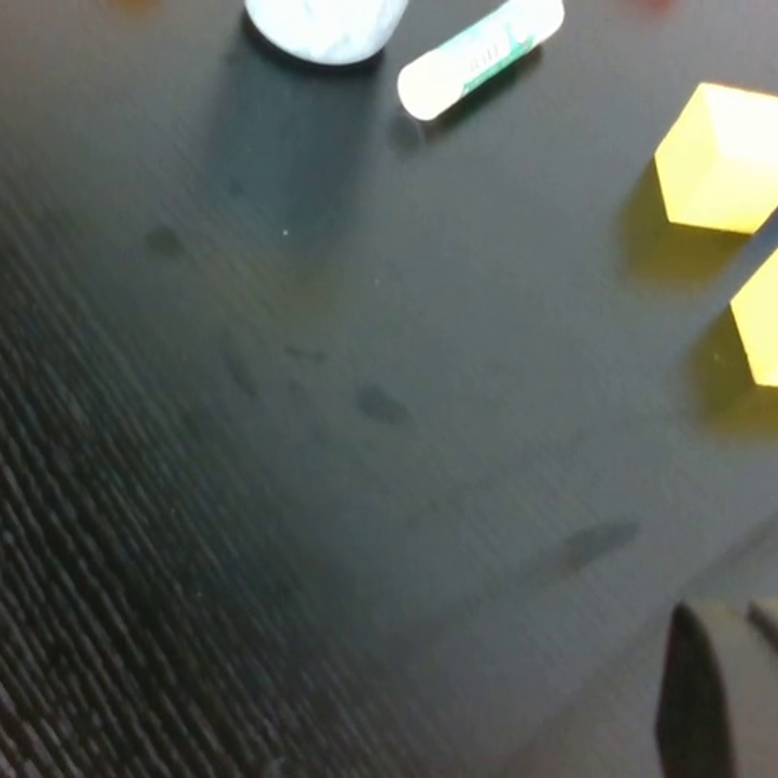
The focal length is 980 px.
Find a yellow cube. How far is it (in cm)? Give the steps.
Pixel: (731, 158)
Edges: (721, 228), (744, 91)
Apparent size = √((744 − 721)² + (228 − 91)²) = 139 px
Real size ≈ 5.0 cm
Depth = focal length × real size ÷ apparent size = 980 × 5.0 ÷ 139 = 35.3 cm
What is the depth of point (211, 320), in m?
0.309
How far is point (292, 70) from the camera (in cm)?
37.3
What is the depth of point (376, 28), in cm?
37.9
